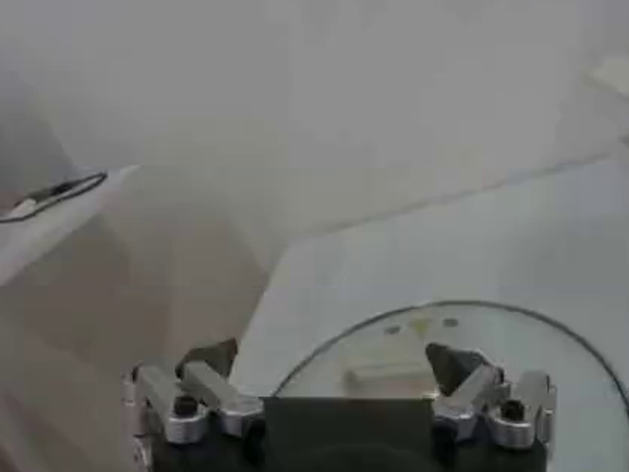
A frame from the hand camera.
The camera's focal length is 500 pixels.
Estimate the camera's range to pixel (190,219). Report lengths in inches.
around 32.0 in
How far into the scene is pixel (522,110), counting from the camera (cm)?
around 63.8 cm
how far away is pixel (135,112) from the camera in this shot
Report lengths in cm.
around 74.1 cm
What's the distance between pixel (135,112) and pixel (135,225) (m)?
around 0.198 m
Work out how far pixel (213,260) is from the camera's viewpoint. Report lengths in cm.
around 84.4 cm
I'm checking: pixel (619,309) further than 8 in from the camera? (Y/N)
Y
